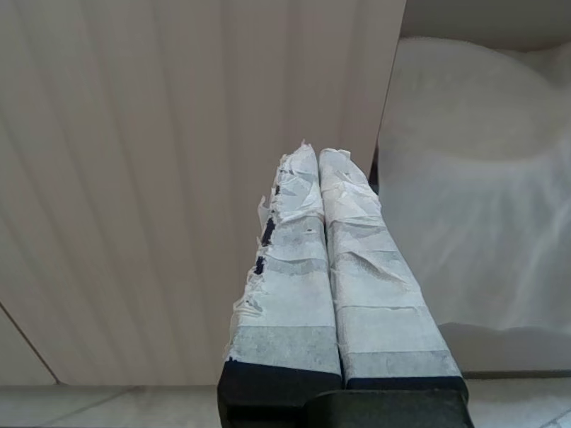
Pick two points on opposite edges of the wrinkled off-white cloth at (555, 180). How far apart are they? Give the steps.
Real size ≈ 36.8 cm
Edge pixels: (553, 329), (557, 49)
Apparent size = √((557 - 553)² + (329 - 49)²) = 280 px
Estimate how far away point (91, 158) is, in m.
0.382
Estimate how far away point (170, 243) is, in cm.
46.1
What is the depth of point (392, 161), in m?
0.462
